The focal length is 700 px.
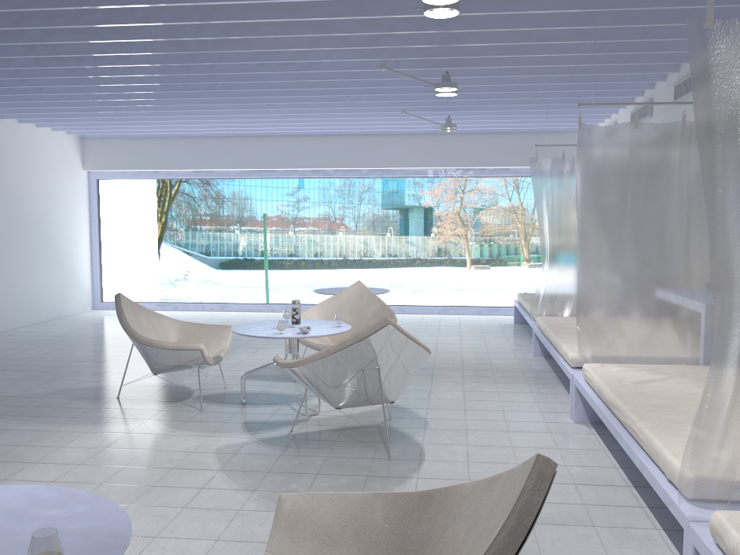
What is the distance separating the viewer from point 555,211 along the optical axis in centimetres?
645

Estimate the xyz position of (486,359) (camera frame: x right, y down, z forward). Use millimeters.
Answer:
(1073, 757, 6406)

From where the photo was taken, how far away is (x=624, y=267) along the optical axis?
430 centimetres

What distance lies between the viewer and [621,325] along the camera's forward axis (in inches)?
170

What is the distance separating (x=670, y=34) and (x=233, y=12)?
281 centimetres

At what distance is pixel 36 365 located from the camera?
6.19 metres

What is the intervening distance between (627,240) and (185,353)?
2.89 metres

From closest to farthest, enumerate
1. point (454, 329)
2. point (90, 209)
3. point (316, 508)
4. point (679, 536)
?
point (316, 508), point (679, 536), point (454, 329), point (90, 209)

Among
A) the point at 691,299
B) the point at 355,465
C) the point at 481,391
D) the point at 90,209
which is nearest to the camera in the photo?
the point at 355,465

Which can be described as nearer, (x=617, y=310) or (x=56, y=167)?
(x=617, y=310)

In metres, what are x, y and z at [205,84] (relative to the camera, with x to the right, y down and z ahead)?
(-1.50, -1.76, 6.39)

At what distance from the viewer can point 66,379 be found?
18.4 ft

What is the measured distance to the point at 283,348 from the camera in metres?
6.99

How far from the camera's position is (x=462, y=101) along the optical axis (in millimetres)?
7154

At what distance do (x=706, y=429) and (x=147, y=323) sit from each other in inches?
155

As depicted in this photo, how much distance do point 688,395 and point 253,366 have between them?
3.74 meters

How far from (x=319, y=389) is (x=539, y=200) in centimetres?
353

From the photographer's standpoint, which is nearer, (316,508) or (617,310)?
(316,508)

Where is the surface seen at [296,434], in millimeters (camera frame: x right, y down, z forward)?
(-433, 929, 4125)

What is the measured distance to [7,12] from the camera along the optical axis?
14.3 ft

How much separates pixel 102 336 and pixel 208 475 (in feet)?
15.8

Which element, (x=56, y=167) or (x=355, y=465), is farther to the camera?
(x=56, y=167)

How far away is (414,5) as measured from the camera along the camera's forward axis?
4071 mm
